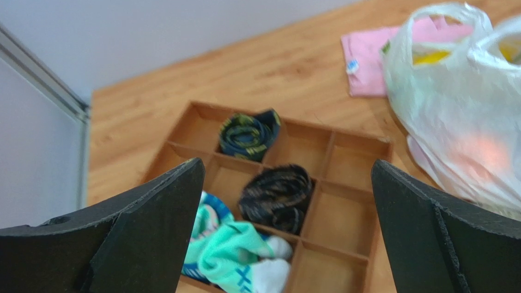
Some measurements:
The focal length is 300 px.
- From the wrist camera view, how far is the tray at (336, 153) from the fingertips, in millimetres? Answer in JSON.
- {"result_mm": 339}
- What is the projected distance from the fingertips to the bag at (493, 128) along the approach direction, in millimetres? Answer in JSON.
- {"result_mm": 155}
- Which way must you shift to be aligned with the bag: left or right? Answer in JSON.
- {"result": "right"}
